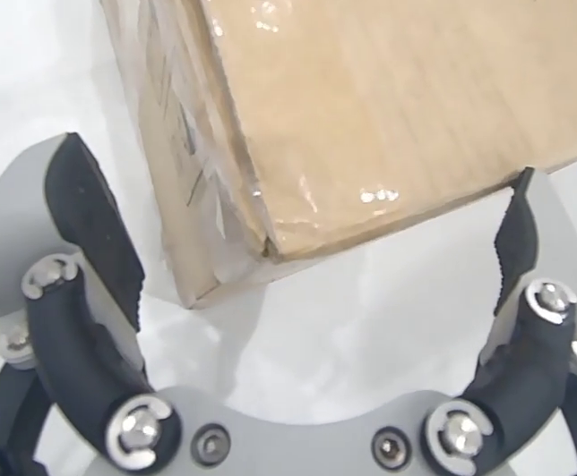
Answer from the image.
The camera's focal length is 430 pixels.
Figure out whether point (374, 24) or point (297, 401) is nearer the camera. Point (374, 24).
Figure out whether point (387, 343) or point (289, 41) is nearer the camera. Point (289, 41).
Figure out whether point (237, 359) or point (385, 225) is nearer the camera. Point (385, 225).
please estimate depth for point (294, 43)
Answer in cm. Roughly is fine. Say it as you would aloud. Ten centimetres.
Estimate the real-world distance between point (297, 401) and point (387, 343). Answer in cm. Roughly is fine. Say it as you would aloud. Six centimetres.
